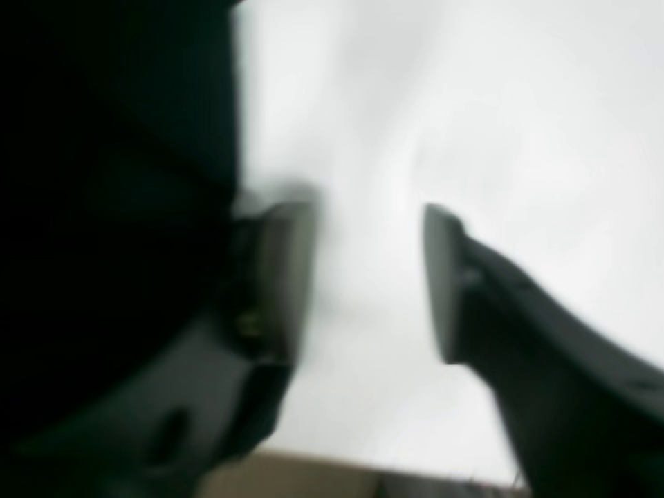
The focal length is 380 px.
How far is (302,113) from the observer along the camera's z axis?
17.1 cm

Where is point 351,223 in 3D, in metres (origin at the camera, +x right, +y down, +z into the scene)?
(0.010, -0.012, 0.182)

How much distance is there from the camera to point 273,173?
171 mm

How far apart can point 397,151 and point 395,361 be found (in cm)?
10.9

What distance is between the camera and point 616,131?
0.674 ft

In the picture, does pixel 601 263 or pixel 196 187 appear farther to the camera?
pixel 601 263

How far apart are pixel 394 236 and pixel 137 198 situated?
11.2cm

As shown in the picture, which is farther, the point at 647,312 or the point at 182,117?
the point at 647,312

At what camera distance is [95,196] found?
138 millimetres

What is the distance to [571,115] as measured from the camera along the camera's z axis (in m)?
0.200

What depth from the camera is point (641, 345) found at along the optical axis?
0.227m

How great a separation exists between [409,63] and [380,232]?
0.273ft

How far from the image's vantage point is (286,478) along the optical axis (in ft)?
0.636

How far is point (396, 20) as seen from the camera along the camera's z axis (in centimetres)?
17.9

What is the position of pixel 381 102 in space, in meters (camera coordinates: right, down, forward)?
(0.024, -0.070, 0.179)

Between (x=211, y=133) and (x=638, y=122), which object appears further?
(x=638, y=122)

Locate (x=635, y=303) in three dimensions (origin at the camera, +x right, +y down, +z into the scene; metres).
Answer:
(0.192, 0.035, 0.223)

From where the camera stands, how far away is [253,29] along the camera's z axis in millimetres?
163

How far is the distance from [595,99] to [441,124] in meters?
0.096

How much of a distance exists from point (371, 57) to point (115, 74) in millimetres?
105

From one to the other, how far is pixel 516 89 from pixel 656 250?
0.457 feet
